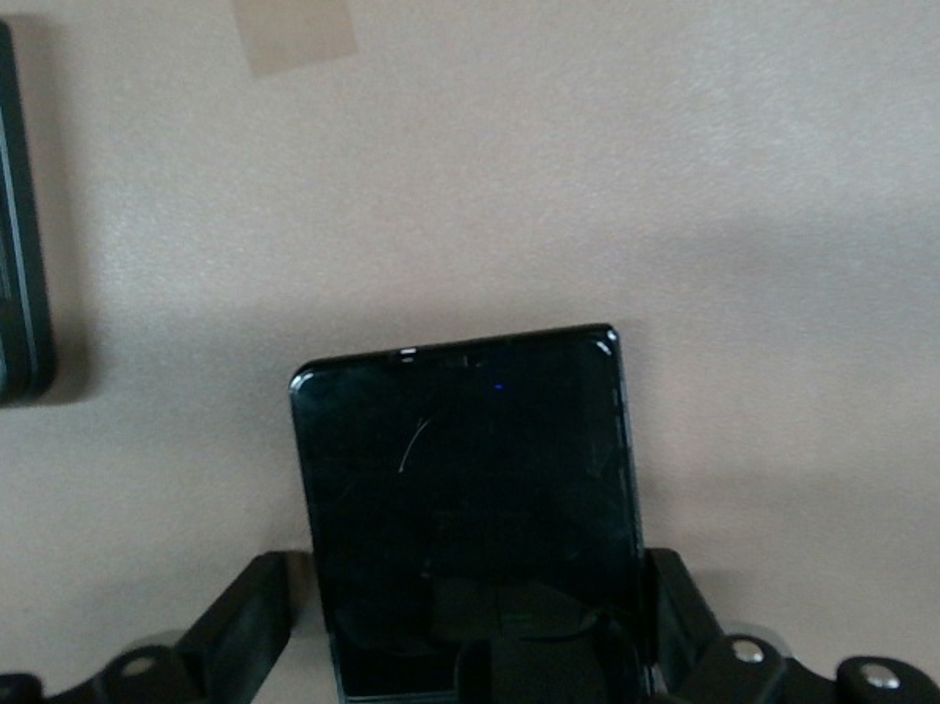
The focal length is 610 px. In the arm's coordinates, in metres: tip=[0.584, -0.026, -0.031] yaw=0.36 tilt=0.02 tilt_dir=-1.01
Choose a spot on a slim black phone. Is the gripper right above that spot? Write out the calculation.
Slim black phone: at (470, 503)
Spot straight below the gripper: (470, 565)
Offset right in the image ≈ 0.003 m
Offset up in the image ≈ 0.031 m
Image right, in the arm's axes = (cos(yaw), sin(yaw)) = (cos(0.36), sin(0.36)) = (0.936, 0.352)
Image up, in the arm's axes = (-sin(yaw), cos(yaw)) = (-0.352, 0.936)
Move = offset right · image right + offset up · image up = 0.003 · (0.936, 0.352) + 0.031 · (-0.352, 0.936) = (-0.008, 0.030) m
Target = tip + move = (0.584, -0.026) + (-0.008, 0.030) = (0.576, 0.004) m
Distance to move = √((-0.008)² + 0.030²) = 0.031 m
Lined up (within 0.02 m)? 0.031 ≥ 0.02, so no
